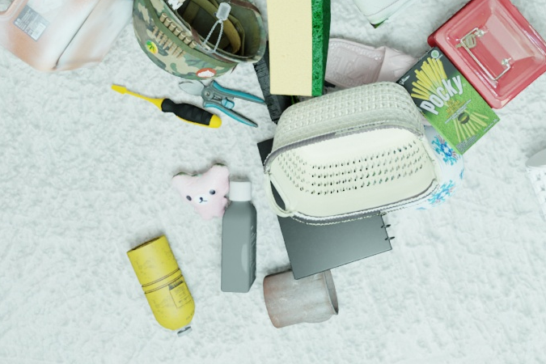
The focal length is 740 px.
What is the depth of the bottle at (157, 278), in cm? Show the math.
Opposite edges: (145, 242), (184, 331)
True size ≈ 16.3 cm
Size in pixels = sqrt((184 - 145)^2 + (331 - 242)^2) = 97 px
Distance from the camera = focal length * true size / size in pixels = 740 * 16.3 / 97 = 124.4 cm
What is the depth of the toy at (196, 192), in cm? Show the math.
Opposite edges: (171, 184), (229, 184)
True size ≈ 9.6 cm
Size in pixels = 229 - 171 = 58 px
Distance from the camera = focal length * true size / size in pixels = 740 * 9.6 / 58 = 122.5 cm
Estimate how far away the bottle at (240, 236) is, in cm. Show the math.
Opposite edges: (240, 180), (238, 292)
True size ≈ 18.4 cm
Size in pixels = sqrt((240 - 238)^2 + (292 - 180)^2) = 112 px
Distance from the camera = focal length * true size / size in pixels = 740 * 18.4 / 112 = 121.6 cm
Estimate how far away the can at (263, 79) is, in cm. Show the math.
Opposite edges: (268, 46), (277, 123)
True size ≈ 12.5 cm
Size in pixels = sqrt((277 - 268)^2 + (123 - 46)^2) = 78 px
Distance from the camera = focal length * true size / size in pixels = 740 * 12.5 / 78 = 118.6 cm
